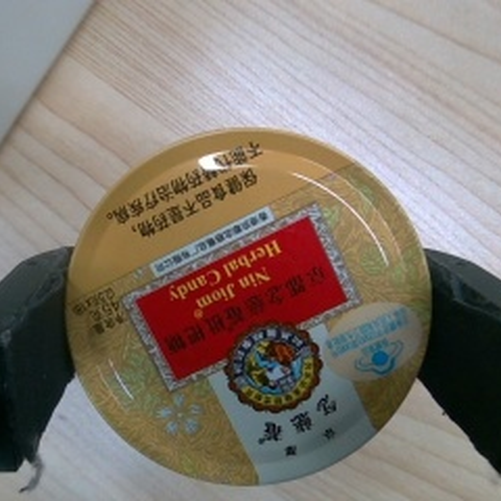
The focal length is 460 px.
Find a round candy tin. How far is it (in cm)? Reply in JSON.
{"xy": [249, 307], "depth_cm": 8.0}
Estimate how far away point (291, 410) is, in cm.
8.2
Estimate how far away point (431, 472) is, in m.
0.168
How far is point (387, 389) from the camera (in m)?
0.082
